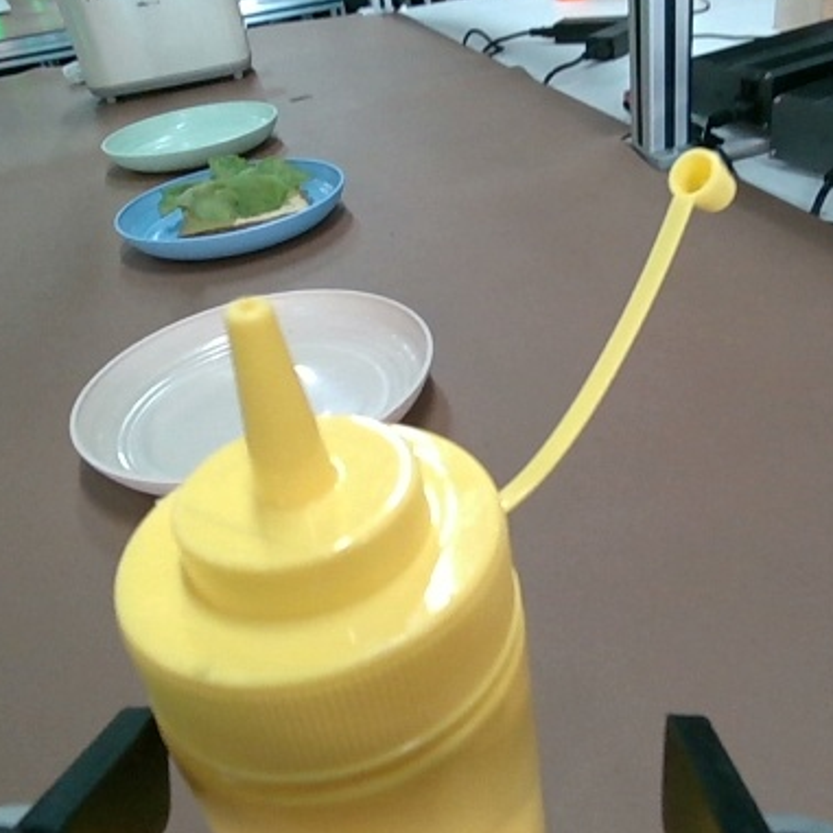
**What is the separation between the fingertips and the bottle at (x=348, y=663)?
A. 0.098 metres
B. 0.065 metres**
B

